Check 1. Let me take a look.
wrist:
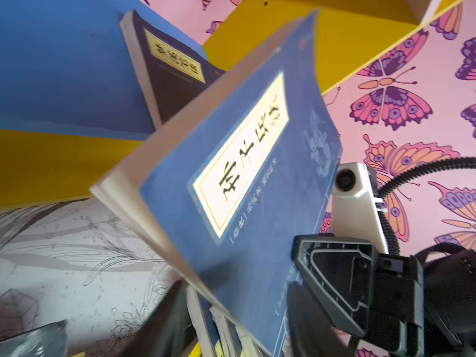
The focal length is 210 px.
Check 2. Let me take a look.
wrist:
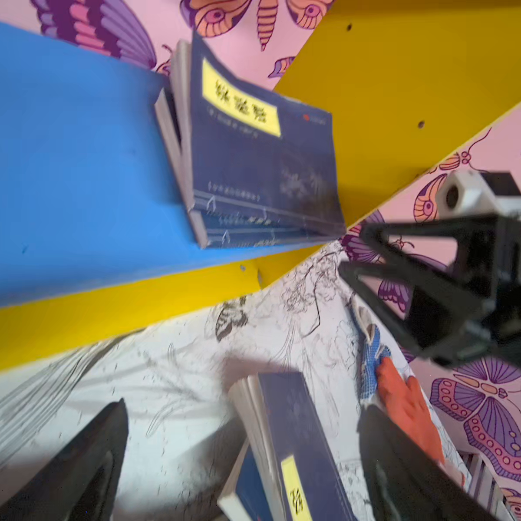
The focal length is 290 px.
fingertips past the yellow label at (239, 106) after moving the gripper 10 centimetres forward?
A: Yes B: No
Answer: B: No
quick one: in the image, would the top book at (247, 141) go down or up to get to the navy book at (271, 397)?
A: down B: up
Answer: A: down
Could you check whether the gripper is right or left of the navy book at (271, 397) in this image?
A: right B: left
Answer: B: left
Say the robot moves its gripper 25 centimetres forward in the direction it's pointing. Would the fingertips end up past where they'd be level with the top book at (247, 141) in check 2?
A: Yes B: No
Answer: A: Yes
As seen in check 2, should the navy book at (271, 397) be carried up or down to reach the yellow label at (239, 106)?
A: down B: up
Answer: B: up
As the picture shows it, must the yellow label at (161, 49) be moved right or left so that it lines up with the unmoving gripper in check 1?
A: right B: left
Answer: A: right
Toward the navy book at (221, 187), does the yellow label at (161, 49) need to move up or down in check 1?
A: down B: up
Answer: A: down
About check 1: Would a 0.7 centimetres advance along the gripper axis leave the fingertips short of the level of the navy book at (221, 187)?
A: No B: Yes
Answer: B: Yes
